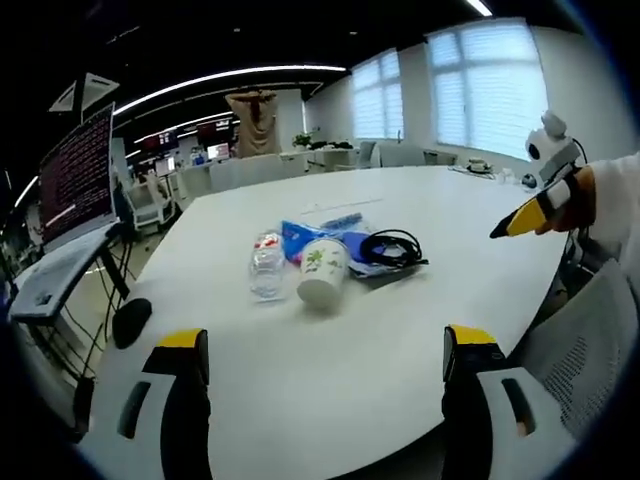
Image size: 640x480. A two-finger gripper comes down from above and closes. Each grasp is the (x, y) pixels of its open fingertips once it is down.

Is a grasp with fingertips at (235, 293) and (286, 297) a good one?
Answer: No

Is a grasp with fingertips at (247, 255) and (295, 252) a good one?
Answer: Yes

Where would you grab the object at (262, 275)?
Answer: [[246, 261], [286, 265]]

